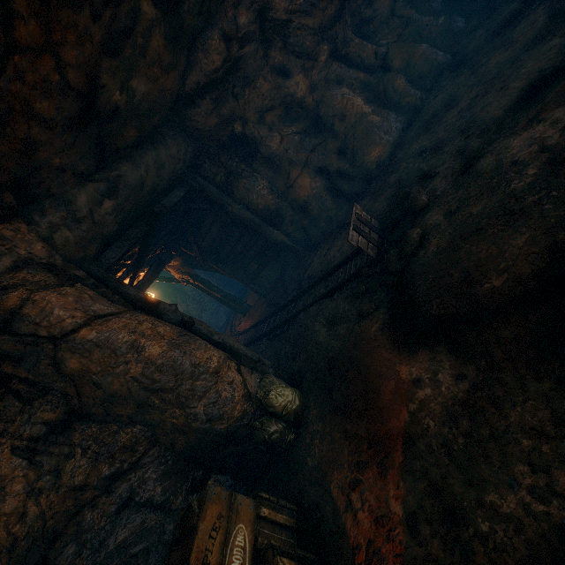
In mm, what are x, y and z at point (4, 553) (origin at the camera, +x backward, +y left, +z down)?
(-2758, 2710, 2650)

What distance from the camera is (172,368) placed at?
167 inches

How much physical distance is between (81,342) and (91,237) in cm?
216

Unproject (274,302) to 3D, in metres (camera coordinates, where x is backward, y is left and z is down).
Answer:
(-9.53, 0.28, 0.67)

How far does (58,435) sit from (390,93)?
10375 mm

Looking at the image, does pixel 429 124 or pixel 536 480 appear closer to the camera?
pixel 536 480

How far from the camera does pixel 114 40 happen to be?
144 inches

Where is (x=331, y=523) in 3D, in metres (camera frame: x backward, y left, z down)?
(-2.89, -0.50, 2.47)

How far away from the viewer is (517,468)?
1896mm

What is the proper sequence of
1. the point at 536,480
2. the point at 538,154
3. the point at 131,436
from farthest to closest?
the point at 131,436, the point at 538,154, the point at 536,480

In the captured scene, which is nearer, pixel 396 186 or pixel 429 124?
pixel 396 186

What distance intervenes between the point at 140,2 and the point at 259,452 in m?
6.67

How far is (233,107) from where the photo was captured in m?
7.44

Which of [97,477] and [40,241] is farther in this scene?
[40,241]

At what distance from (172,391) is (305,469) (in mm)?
2202

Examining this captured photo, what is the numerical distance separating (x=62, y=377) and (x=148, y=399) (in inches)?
46.9

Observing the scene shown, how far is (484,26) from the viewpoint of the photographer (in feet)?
22.6

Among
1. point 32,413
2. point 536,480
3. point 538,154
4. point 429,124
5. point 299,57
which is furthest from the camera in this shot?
point 299,57

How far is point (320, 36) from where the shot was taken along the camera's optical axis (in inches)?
293

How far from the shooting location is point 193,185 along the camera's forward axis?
8.12m

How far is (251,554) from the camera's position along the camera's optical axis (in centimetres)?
261

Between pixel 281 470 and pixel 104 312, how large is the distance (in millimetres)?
3542

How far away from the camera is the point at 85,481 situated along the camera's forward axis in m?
3.78
